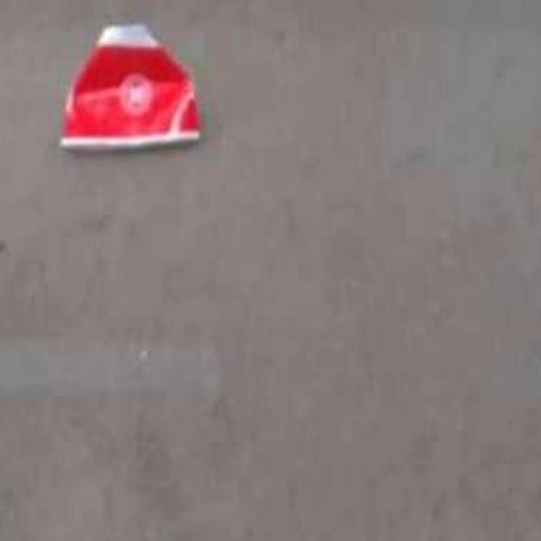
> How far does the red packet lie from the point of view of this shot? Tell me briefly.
In this image, the depth of the red packet is roughly 0.821 meters.
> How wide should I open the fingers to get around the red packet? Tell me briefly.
The red packet has a width of 0.150 meters.
